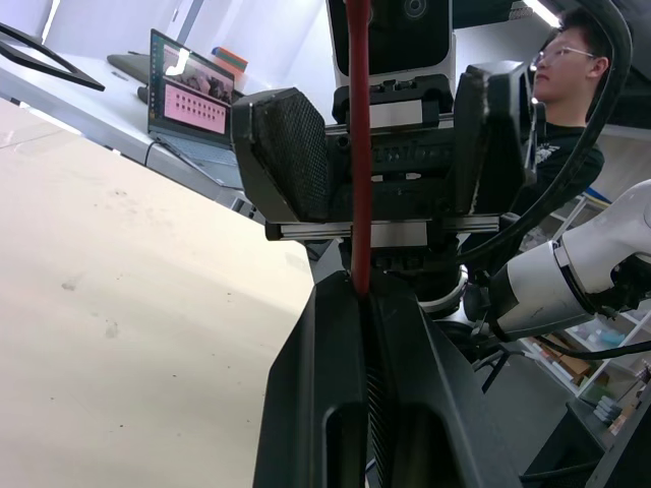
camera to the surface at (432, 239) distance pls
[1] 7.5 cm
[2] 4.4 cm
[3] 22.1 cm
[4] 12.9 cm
4
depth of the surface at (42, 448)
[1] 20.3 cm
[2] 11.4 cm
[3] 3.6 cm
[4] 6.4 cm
1
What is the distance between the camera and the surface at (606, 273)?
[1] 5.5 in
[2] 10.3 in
2
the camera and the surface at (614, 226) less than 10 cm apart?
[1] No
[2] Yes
1
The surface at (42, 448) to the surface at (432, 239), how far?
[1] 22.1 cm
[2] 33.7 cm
1
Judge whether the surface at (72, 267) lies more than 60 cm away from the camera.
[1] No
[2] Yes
1
